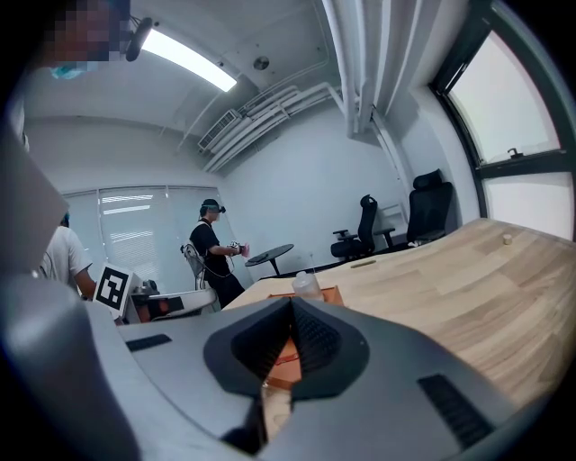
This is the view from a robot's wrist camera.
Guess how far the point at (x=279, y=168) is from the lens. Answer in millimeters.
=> 2281 mm.
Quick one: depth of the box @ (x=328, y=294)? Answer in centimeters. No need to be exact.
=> 35 cm.
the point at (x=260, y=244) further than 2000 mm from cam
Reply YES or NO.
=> YES.
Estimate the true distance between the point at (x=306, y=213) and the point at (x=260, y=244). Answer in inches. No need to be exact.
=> 44 in.
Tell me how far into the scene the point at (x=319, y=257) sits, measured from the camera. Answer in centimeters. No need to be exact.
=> 229 cm.
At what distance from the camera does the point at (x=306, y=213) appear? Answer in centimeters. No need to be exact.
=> 224 cm.
